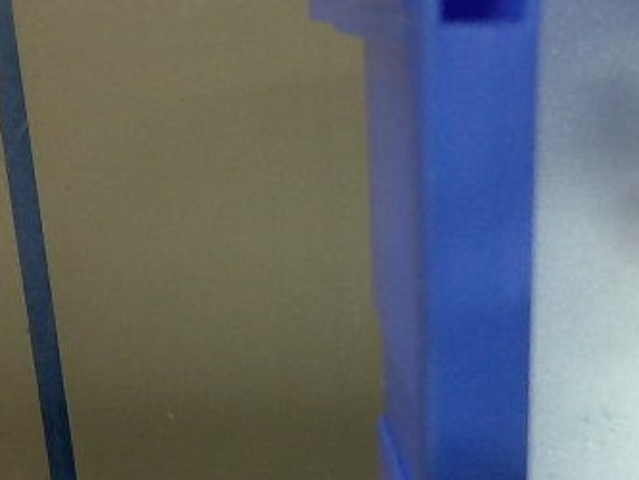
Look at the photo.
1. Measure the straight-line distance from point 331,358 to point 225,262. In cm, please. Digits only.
5.2
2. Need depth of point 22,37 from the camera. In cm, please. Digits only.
31.4
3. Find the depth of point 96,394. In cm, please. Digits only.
34.4
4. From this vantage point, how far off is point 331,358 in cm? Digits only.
32.6
